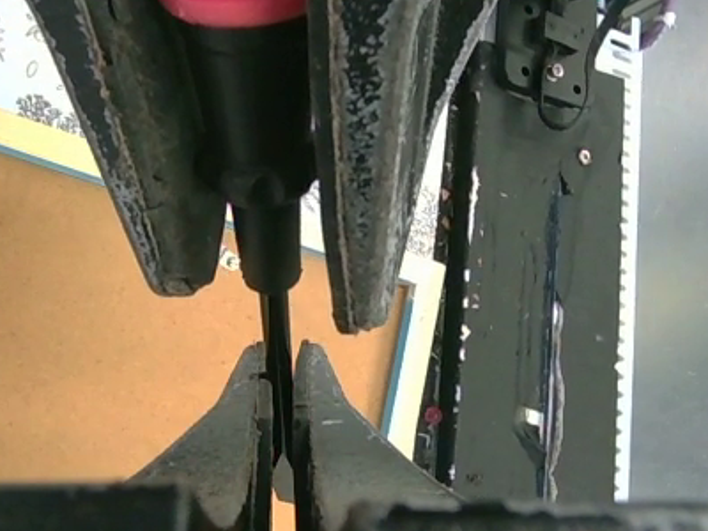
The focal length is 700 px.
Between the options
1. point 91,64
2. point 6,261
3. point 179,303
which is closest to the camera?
point 91,64

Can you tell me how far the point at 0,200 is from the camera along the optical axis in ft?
0.904

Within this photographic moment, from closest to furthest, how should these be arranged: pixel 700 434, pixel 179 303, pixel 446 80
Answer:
1. pixel 446 80
2. pixel 179 303
3. pixel 700 434

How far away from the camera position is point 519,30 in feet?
1.377

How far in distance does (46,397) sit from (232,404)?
0.204 metres

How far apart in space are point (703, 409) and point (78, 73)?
480 millimetres

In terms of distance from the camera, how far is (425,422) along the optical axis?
0.375 metres

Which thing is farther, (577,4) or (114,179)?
(577,4)

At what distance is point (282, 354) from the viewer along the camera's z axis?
11.6 cm

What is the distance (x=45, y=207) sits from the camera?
11.18 inches

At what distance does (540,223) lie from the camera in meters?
0.418

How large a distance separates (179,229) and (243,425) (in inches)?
1.15

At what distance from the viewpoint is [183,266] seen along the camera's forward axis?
9.2 cm

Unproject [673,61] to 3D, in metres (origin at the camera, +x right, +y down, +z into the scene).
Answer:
(0.218, -0.140, 0.493)

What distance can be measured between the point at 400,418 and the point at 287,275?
263mm

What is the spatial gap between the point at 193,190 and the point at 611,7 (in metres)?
0.420

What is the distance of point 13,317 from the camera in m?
0.272

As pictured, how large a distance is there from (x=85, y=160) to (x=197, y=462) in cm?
23.4

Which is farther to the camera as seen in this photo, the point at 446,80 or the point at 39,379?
the point at 39,379

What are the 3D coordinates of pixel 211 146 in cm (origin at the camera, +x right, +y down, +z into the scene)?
(-1.8, -1.5, 8.5)

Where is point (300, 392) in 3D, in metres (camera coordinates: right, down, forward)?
(-0.009, 0.021, 0.113)

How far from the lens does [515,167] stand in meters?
0.415

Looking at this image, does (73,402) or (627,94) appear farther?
(627,94)
